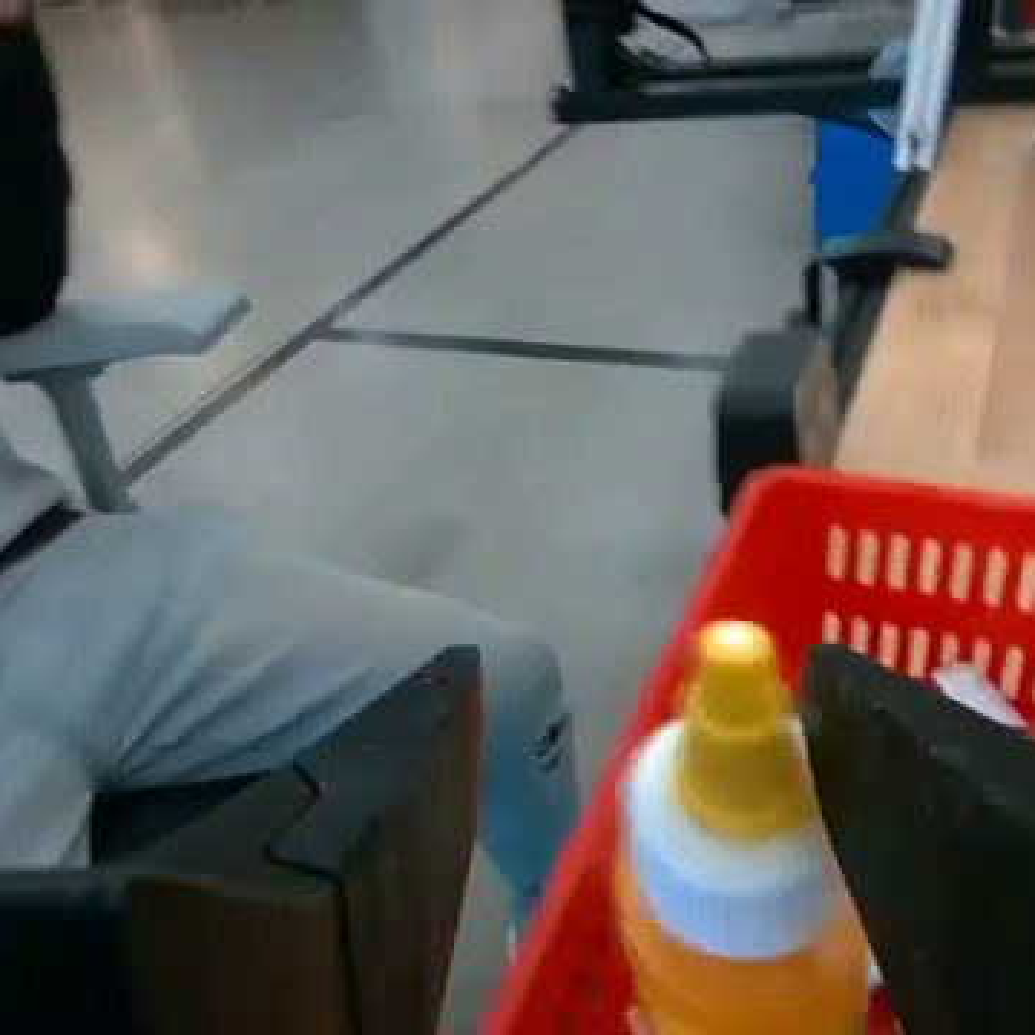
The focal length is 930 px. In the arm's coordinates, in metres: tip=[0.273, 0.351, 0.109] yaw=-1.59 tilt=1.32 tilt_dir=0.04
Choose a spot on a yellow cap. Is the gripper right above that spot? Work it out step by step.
Yellow cap: pixel (734, 820)
Going straight down, the gripper lands at: (652, 735)
Error right in the image ~ 0.008 m
Error up in the image ~ -0.014 m
Image right, in the arm's axes = (cos(yaw), sin(yaw)) = (cos(-1.59), sin(-1.59)) = (-0.019, -1.000)
Image up, in the arm's axes = (-sin(yaw), cos(yaw)) = (1.000, -0.019)
Move = error right * image right + error up * image up = 0.008 * (-0.019, -1.000) + (-0.014) * (1.000, -0.019) = (-0.014, -0.008) m
Target = tip + move = (0.273, 0.351) + (-0.014, -0.008) = (0.259, 0.343) m
Length of the move = sqrt((-0.014)**2 + (-0.008)**2) = 0.016 m
Lined up (within 0.02 m)? 0.016 < 0.02, so yes
